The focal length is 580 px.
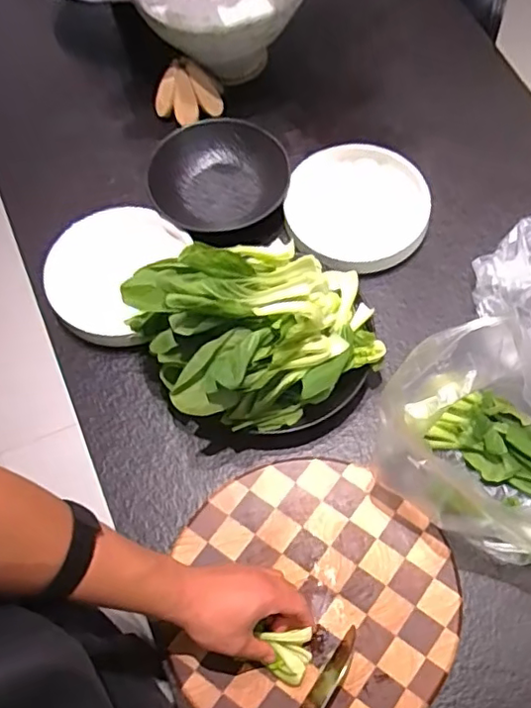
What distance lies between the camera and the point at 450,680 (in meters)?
0.541

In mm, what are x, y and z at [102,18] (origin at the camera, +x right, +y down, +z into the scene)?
(-241, -496, 1080)

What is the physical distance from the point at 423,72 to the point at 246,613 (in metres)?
0.896

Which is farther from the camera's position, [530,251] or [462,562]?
[530,251]

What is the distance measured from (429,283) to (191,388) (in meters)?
0.375

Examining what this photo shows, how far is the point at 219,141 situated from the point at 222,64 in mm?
137

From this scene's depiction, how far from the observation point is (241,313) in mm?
618

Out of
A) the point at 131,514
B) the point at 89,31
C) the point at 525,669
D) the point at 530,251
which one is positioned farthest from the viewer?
the point at 89,31

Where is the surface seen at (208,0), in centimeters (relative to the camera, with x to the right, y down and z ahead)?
(-6.3, -43.9, 89.3)

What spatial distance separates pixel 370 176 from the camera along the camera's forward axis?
89.9cm

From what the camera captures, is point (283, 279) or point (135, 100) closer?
point (283, 279)

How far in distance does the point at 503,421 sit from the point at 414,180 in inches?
15.45

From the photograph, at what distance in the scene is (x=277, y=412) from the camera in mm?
678

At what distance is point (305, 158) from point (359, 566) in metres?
0.597

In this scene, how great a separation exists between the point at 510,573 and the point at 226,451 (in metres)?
0.367

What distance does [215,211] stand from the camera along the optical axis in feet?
3.010

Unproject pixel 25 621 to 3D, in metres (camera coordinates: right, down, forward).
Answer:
(-0.175, 0.200, 0.412)

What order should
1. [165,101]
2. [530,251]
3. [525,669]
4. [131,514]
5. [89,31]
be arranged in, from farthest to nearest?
[89,31] → [165,101] → [530,251] → [131,514] → [525,669]

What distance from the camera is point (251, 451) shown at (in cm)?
70.9

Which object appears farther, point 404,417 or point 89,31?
point 89,31

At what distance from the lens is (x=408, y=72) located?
1.025 metres

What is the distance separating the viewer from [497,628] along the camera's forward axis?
56.2cm

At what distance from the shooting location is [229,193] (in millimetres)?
912
